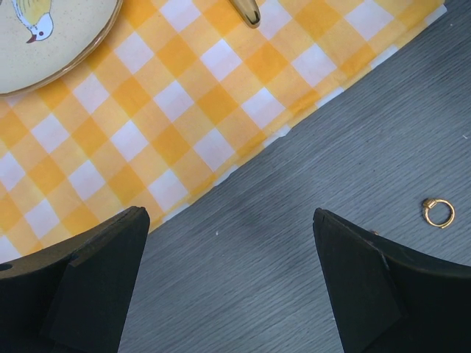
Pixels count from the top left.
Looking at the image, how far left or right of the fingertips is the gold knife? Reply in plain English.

Just about 1.5 centimetres to the right.

